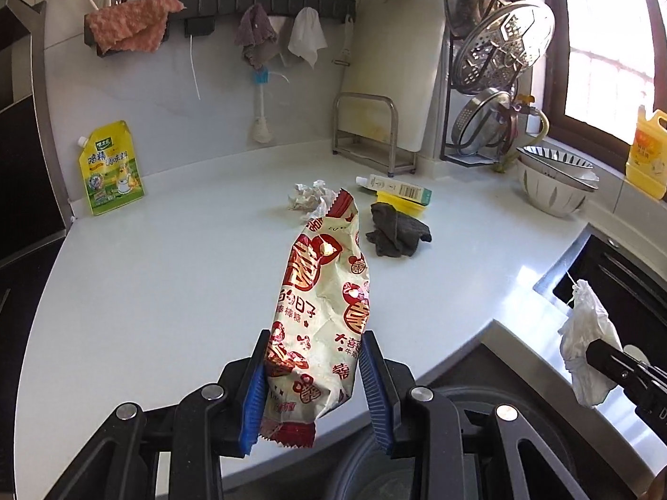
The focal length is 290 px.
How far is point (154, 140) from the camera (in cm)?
50.2
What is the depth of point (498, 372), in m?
0.26
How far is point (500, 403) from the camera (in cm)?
24.4
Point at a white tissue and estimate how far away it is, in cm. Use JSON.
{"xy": [307, 39], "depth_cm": 46.0}
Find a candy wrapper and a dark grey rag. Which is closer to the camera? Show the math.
Candy wrapper: pixel (323, 304), depth ~ 12.3 cm
Dark grey rag: pixel (397, 233), depth ~ 33.9 cm
Compare the depths: 12.3 < 33.9
Answer: candy wrapper
